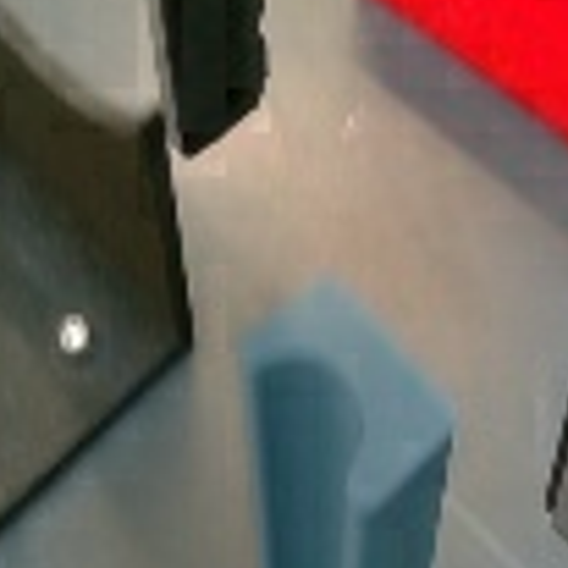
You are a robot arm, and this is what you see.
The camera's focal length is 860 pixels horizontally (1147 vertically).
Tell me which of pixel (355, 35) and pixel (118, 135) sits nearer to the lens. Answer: pixel (118, 135)
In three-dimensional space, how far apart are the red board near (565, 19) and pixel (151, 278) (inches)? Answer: 6.6
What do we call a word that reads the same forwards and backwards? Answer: A word that reads the same in both directions is called a palindrome.
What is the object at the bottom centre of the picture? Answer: A blue block with a curved recess
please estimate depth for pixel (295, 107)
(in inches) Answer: 14.1
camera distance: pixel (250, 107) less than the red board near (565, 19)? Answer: Yep.
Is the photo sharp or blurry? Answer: Blurry
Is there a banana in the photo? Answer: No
